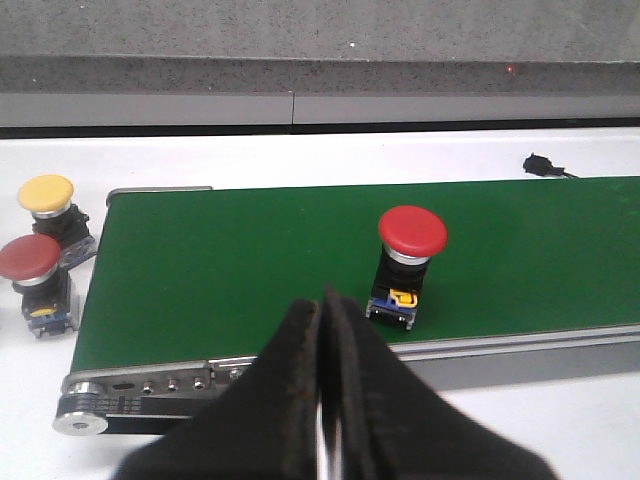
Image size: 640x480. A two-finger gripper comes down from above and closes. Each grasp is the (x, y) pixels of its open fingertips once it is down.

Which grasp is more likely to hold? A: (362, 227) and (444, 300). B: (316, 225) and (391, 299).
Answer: A

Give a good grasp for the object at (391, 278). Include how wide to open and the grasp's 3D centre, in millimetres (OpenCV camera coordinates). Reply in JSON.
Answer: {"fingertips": [[354, 249], [452, 281]], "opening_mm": 62, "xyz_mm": [51, 29, 303]}

